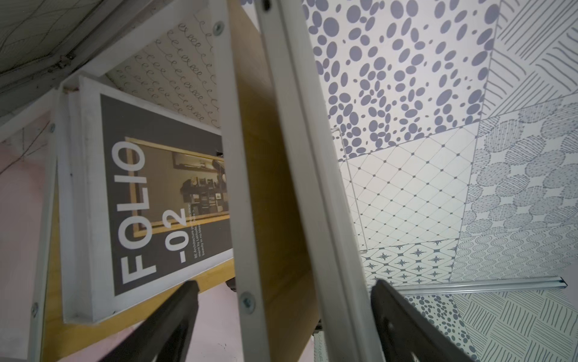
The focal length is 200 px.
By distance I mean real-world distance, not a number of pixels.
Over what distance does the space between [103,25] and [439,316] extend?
1290 millimetres

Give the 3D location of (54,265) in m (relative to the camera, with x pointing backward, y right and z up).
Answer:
(-0.146, -0.167, -0.060)

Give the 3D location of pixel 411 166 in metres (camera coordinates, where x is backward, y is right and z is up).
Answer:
(-0.462, 0.288, 0.021)

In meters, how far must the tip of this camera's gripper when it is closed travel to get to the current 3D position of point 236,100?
0.089

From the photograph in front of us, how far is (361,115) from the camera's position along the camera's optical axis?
39.0 centimetres

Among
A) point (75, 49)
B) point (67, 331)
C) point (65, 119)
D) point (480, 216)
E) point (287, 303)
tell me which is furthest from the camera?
point (480, 216)

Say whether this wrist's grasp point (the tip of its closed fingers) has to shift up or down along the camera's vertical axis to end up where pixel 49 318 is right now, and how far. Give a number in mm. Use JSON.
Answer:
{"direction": "down", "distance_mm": 40}

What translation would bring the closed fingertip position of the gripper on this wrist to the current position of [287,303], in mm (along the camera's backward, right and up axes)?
(-4, 1, -8)

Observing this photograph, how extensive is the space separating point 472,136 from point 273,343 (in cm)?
50.9

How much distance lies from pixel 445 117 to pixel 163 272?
489 mm

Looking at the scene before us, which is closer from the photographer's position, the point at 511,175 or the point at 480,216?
the point at 511,175

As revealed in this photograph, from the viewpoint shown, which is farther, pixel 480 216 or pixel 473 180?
pixel 480 216

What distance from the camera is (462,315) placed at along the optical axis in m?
0.803

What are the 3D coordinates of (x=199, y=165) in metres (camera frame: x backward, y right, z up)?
(-0.248, -0.105, 0.013)

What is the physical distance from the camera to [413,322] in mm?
68

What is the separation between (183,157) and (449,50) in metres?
0.407

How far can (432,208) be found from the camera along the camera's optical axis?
21.57 inches

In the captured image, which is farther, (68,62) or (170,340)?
(68,62)

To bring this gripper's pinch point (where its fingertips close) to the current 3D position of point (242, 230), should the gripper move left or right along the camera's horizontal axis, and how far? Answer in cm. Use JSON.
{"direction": "left", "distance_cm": 1.9}

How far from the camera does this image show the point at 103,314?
5.33 inches

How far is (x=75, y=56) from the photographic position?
0.334m

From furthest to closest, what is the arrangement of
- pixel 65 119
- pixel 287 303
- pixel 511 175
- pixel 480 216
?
pixel 480 216, pixel 511 175, pixel 65 119, pixel 287 303

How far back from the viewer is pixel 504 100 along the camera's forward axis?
34.9 cm

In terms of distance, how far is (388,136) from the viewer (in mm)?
416

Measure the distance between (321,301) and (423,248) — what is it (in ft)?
2.579

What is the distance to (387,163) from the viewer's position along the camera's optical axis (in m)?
0.463

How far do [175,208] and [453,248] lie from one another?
0.840 meters
